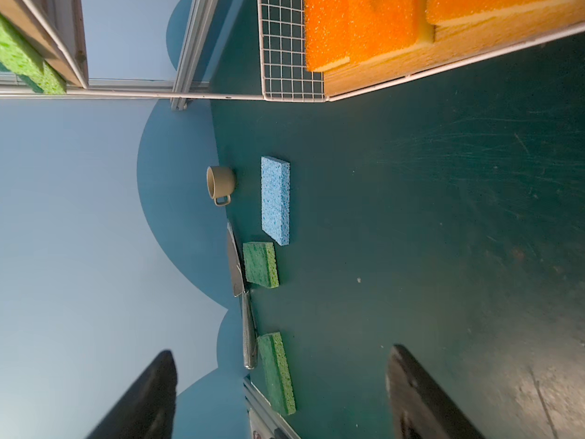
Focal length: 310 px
How far from the camera would you say the blue sponge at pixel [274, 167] is? Answer in a sentence. Measured from the camera, the blue sponge is 479 mm away.
How far to the left or right of where the gripper is pointing is the blue sponge? Answer in a sentence. The side-to-side move that centers the gripper on the blue sponge is 2 mm to the left.
